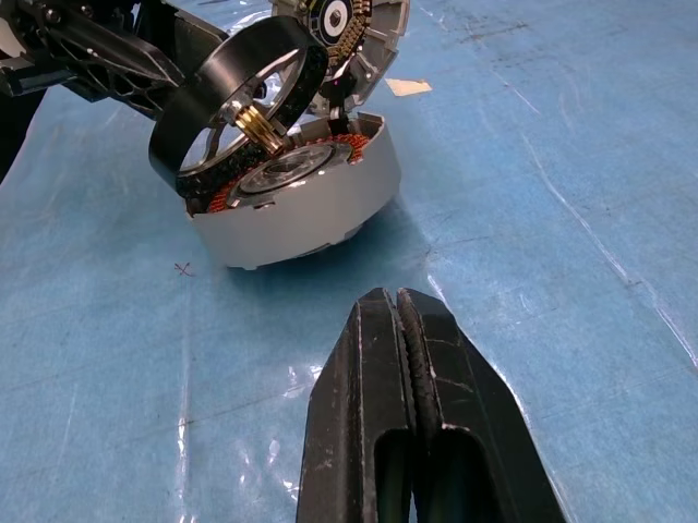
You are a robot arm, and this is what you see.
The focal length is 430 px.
Compute the depth of the rotor seen at column 219, row 87 in camera coordinates. (in millimetres) Return JSON.
=> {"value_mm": 143}
At what distance from the camera does the motor housing seen at column 307, row 213 appear in millimetres? Return JSON.
=> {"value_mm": 149}
Q: distance between the rotor seen at column 219, row 87 and the motor housing seen at column 307, row 213 in millimetres? Return JSON.
=> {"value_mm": 51}
Estimate how far from the lens pixel column 171, row 76 is. (in millimetres) Return JSON.
=> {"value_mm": 156}
How far into the scene is pixel column 466, row 110, counting from the camera in millimetres? Return JSON.
=> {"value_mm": 261}
